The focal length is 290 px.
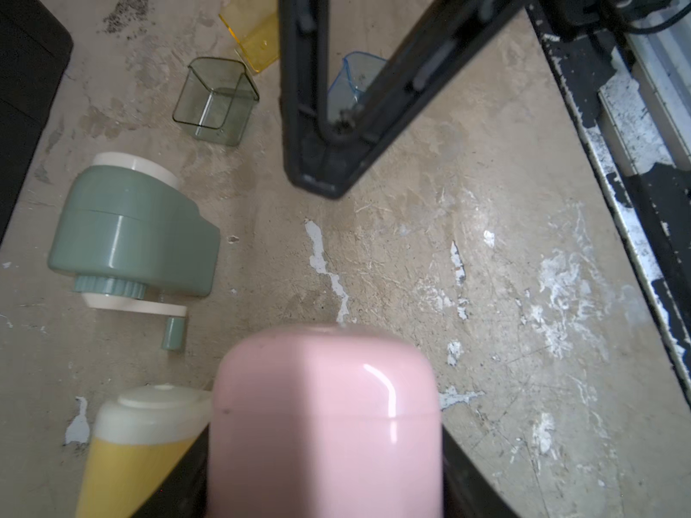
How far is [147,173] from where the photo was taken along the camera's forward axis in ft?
0.52

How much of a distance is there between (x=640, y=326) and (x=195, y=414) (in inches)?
9.45

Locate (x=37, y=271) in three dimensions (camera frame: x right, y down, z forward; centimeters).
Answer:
(-27.4, 1.1, 24.0)

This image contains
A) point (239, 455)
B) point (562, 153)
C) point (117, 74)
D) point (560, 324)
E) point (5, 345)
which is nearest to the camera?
point (239, 455)

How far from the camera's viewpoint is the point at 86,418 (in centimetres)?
20.4

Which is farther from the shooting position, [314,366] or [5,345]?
[5,345]

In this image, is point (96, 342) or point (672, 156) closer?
point (672, 156)

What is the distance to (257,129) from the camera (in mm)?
242

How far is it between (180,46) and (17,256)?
24.2cm

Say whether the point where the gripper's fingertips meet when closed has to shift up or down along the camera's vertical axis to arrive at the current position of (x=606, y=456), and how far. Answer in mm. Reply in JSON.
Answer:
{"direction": "down", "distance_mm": 48}

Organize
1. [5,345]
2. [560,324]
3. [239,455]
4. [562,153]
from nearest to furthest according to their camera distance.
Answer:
[239,455] → [560,324] → [562,153] → [5,345]

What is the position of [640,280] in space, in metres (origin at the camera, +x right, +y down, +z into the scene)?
(0.170, 0.012, 0.180)

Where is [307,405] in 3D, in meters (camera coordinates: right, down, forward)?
(-0.008, 0.029, 0.061)

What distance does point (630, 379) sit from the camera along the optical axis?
0.17m

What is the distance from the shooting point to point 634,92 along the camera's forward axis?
0.670 ft

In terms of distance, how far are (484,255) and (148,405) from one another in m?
0.20

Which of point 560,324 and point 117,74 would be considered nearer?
point 560,324

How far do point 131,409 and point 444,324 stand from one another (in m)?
0.17

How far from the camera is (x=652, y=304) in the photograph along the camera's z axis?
176 millimetres

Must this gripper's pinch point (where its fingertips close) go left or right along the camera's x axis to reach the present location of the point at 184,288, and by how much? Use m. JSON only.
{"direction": "left", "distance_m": 0.098}

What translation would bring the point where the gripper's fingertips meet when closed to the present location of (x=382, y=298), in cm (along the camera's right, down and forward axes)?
(3.0, -2.4, 10.0)

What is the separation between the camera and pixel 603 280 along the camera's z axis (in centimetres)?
18.2

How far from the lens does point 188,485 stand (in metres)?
0.07

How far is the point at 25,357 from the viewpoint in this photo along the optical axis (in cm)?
22.3

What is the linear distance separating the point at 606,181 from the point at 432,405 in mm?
209

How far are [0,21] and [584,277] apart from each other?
49.9 centimetres

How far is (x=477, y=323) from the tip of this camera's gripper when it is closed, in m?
0.12
